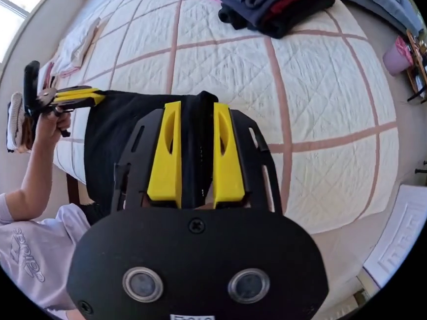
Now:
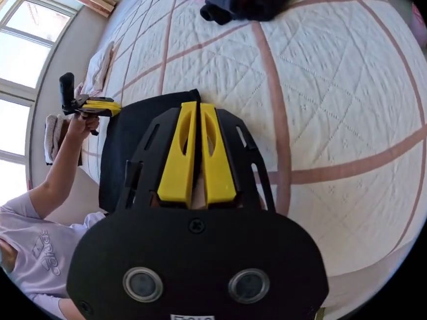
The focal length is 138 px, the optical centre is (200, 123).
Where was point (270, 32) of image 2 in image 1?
[278, 47]
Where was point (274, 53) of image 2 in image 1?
[280, 63]
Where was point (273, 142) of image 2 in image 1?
[279, 123]
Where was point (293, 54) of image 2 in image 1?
[292, 67]
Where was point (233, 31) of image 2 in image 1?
[248, 38]
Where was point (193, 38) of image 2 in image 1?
[208, 33]
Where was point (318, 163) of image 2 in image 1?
[308, 139]
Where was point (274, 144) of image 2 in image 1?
[280, 124]
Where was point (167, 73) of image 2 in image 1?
[178, 59]
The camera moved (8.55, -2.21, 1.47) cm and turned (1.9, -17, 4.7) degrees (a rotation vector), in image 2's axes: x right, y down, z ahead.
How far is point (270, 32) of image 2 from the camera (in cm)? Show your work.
Match in image 1: (278, 47)
Lens distortion: too large to triangulate
Estimated depth ≈ 13.6 cm
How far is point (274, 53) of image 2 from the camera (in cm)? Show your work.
Match in image 1: (280, 63)
Lens distortion: too large to triangulate
Estimated depth ≈ 13.1 cm
